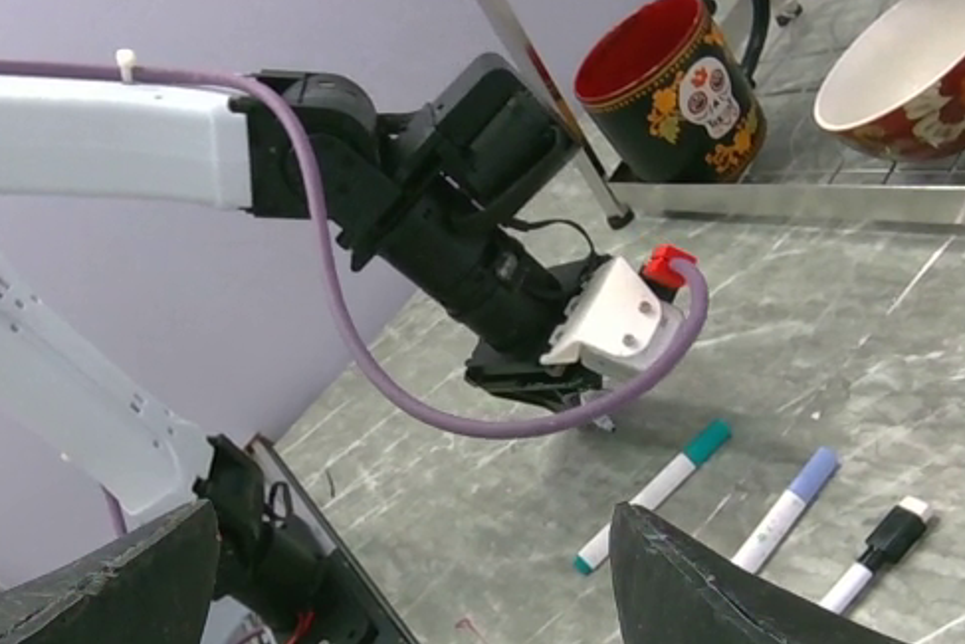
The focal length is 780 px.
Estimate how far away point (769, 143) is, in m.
0.607
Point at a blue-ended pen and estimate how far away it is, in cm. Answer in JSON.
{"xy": [789, 508], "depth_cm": 39.6}
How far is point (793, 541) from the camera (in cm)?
39.2
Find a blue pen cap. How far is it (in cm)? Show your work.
Pixel: (706, 444)
Edges: (690, 460), (726, 423)
Size in pixels = √((726 - 690)² + (460 - 423)²) = 52 px
Actual size ≈ 3.1 cm
Distance = focal length · actual size / size in pixels = 780 · 3.1 / 52 = 46.5 cm
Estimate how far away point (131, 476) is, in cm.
50.0
